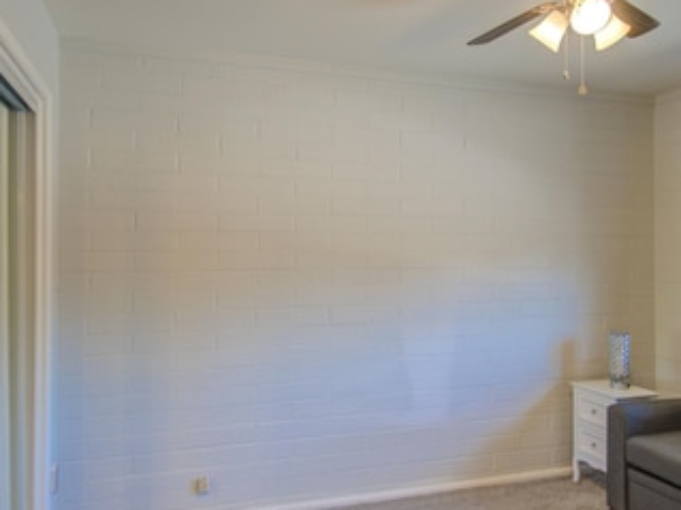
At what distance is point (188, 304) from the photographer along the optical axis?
123 inches

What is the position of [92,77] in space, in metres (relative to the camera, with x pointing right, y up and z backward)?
(-1.29, 0.93, -2.95)

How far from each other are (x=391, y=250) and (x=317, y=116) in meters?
0.92

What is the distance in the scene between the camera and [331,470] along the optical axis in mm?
3405

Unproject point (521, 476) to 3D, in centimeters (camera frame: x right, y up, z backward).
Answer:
(116, -141, -376)

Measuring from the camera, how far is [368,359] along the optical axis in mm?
3475

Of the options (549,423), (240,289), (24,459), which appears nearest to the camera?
(24,459)

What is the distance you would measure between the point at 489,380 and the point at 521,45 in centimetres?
204

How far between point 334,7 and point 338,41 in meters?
0.45

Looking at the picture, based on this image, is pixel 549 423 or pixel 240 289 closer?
pixel 240 289

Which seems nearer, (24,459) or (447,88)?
(24,459)

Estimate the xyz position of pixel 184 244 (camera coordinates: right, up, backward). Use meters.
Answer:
(-0.84, 0.07, -3.12)

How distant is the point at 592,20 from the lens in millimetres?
1784

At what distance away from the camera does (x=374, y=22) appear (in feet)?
8.93

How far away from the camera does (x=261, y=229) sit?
3.25 meters

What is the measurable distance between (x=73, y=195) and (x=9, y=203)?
0.51m

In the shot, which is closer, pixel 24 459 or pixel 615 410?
pixel 24 459

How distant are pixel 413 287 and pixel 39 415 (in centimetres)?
209

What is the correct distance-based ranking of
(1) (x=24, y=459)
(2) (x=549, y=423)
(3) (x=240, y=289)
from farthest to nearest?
(2) (x=549, y=423) > (3) (x=240, y=289) > (1) (x=24, y=459)

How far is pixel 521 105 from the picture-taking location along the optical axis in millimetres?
3771

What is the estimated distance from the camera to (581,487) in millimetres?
3640

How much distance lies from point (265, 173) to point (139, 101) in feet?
2.53

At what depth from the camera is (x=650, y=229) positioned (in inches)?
161
